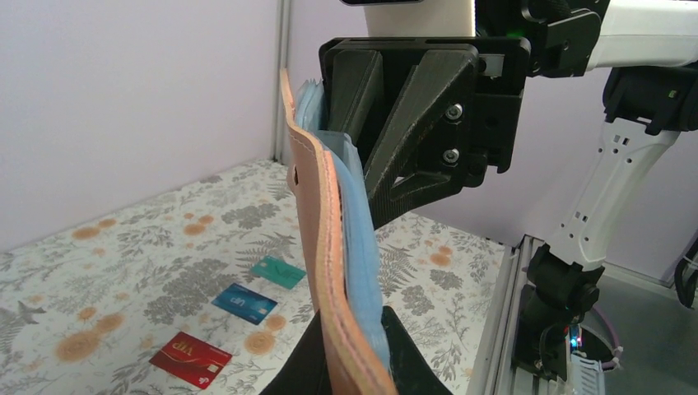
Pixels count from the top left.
Q: Nudging the red card at (191, 360) so it sits nearer the image's vertical centre line means moving it which way, left or right?
(a) left
(b) right
A: (b) right
Q: Is the blue card at (244, 303) more or less of a hazard to an arm working on the left side of the view than to one on the right?
(a) more
(b) less
A: (a) more
